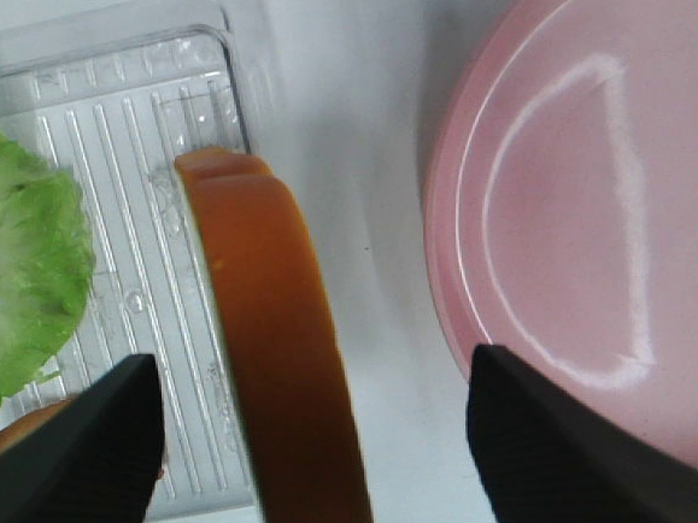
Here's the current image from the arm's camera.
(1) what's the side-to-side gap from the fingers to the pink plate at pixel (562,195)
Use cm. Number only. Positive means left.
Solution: -9.3
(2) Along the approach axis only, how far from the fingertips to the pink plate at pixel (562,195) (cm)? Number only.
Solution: 10.5
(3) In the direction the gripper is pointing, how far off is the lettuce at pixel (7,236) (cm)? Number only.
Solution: 10.2
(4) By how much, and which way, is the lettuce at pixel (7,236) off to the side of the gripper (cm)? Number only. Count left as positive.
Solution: 10.7
